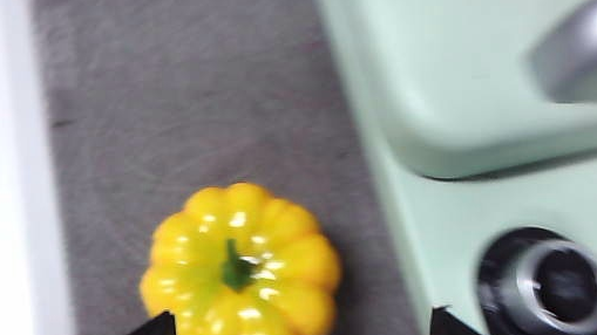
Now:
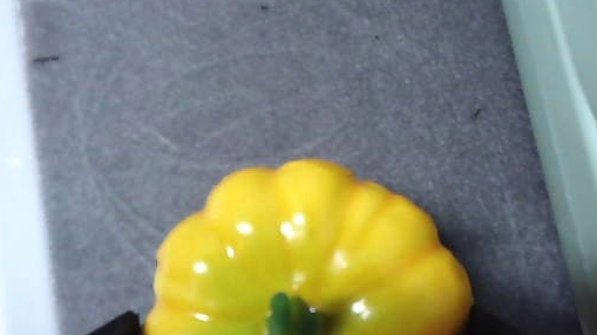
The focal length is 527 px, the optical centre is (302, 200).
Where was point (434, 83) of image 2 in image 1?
[314, 138]
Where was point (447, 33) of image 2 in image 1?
[320, 109]
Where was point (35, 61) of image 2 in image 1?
[55, 124]
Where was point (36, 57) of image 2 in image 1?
[57, 122]
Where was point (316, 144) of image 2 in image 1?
[243, 174]
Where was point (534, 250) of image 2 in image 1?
[376, 233]
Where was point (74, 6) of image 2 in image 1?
[83, 90]
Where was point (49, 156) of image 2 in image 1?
[65, 184]
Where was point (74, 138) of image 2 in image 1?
[83, 173]
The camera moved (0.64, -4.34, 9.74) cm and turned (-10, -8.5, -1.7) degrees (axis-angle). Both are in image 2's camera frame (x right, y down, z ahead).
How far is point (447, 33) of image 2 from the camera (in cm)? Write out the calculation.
In image 1: (320, 109)
Lens distortion: small
Corrected for the turn = (320, 109) rotated by (10, 8.5, 1.7) degrees = (407, 9)
Disparity in x = 407 - 447 = -40 px
Pixels from centre = 407 - 302 = 105 px
Depth = (focal length × move right - pixels from centre × move ahead) / disparity = (527 × 0.64 - 105 × 9.74) / (-40) = (337.28 - 1022.7) / (-40) = -685.42 / (-40) = 17.1 cm
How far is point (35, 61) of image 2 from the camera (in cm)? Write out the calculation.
In image 1: (55, 124)
Lens distortion: small
Corrected for the turn = (55, 124) rotated by (10, 8.5, 1.7) degrees = (141, 28)
Disparity in x = 141 - 35 = 106 px
Pixels from centre = 141 - 302 = -161 px
Depth = (focal length × move right - pixels from centre × move ahead) / disparity = (527 × 0.64 - (-161) × 9.74) / 106 = (337.28 - (-1568.14)) / 106 = 1905.42 / 106 = 18.0 cm
